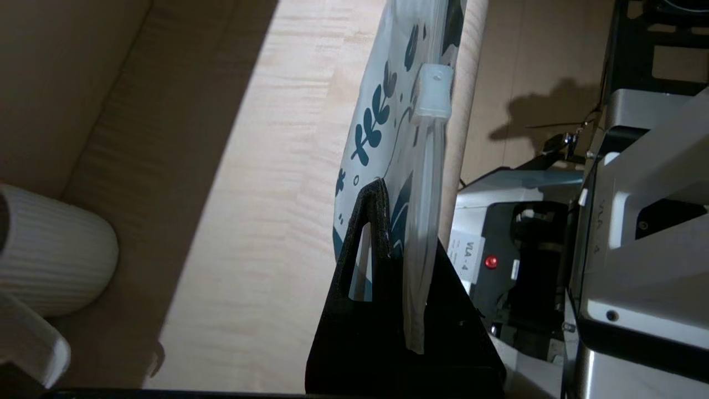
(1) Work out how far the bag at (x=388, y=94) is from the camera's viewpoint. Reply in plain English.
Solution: The distance from the camera to the bag at (x=388, y=94) comes out to 13 centimeters.
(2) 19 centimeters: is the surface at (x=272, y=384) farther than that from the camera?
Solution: yep
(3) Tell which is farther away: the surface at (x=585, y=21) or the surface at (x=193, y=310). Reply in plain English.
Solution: Of the surface at (x=585, y=21) and the surface at (x=193, y=310), the one with the larger depth is the surface at (x=585, y=21).
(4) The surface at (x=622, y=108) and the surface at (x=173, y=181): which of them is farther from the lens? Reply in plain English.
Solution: From the camera's viewpoint, the farther of the surface at (x=622, y=108) and the surface at (x=173, y=181) is the surface at (x=622, y=108).
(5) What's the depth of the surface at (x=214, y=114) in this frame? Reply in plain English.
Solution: The distance between the lens and the surface at (x=214, y=114) is 35 centimeters.
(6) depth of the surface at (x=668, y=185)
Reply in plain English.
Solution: The surface at (x=668, y=185) has a depth from the camera of 33 centimeters.
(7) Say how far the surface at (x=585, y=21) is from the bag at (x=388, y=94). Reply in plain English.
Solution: The 3D distance between the surface at (x=585, y=21) and the bag at (x=388, y=94) comes to 144 centimeters.
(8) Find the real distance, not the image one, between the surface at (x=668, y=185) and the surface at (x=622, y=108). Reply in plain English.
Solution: The surface at (x=622, y=108) lies at a distance from the surface at (x=668, y=185) of about 15 centimeters.
